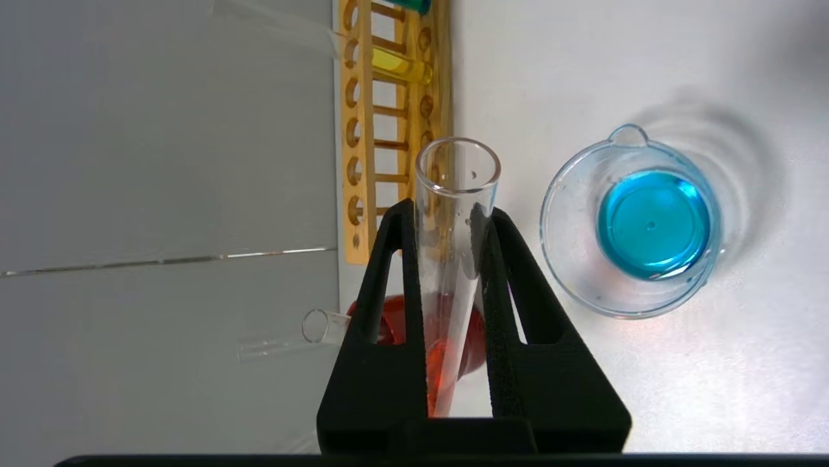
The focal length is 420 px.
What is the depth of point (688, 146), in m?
0.214
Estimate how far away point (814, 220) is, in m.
0.177
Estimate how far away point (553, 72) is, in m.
0.275
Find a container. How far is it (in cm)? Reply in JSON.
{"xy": [631, 223], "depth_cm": 23.7}
